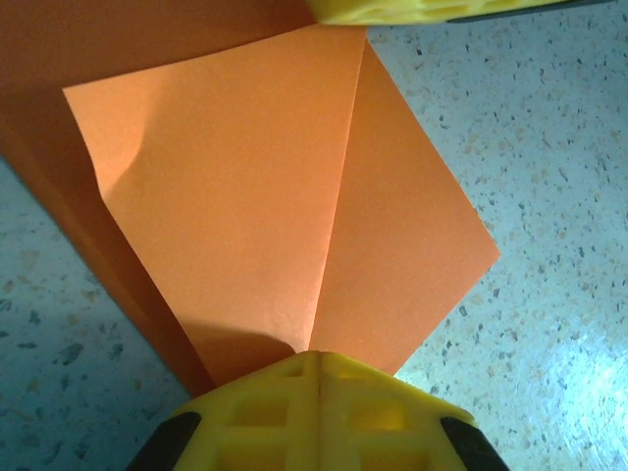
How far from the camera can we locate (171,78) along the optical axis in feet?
0.280

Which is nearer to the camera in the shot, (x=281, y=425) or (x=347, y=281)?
(x=281, y=425)

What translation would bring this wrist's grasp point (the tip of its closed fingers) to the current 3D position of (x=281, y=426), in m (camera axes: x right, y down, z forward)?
(-0.007, 0.002, -0.022)

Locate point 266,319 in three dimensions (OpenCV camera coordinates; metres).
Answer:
(-0.011, 0.020, 0.091)

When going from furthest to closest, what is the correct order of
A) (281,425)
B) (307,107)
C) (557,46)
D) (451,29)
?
(557,46), (451,29), (307,107), (281,425)

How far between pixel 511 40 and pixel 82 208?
152 millimetres

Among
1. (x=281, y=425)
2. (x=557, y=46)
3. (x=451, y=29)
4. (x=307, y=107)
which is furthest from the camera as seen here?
(x=557, y=46)

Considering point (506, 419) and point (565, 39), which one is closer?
point (506, 419)

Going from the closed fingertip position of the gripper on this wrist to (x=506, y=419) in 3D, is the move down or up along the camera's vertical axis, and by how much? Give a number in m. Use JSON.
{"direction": "down", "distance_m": 0.024}

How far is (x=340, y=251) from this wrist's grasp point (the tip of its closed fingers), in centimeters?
3.2

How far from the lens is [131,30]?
87mm

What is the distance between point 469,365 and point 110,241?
104 mm

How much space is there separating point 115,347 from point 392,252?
0.241 feet

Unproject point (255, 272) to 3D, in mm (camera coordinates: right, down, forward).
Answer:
(-14, 9, 91)

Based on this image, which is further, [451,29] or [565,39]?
[565,39]

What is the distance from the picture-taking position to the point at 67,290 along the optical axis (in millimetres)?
77

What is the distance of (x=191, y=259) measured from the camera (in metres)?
0.085

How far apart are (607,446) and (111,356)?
166 mm

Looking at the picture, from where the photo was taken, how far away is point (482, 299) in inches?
4.75

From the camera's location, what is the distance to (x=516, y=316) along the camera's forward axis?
126 mm

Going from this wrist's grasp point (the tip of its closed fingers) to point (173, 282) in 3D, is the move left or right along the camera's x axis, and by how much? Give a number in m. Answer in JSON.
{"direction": "left", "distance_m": 0.032}

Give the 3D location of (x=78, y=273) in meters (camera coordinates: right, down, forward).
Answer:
(-0.049, 0.008, 0.078)

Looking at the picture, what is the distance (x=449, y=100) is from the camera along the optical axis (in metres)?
0.125

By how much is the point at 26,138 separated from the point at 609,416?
0.196 m

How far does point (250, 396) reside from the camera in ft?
0.232

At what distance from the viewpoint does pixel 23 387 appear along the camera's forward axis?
0.237ft
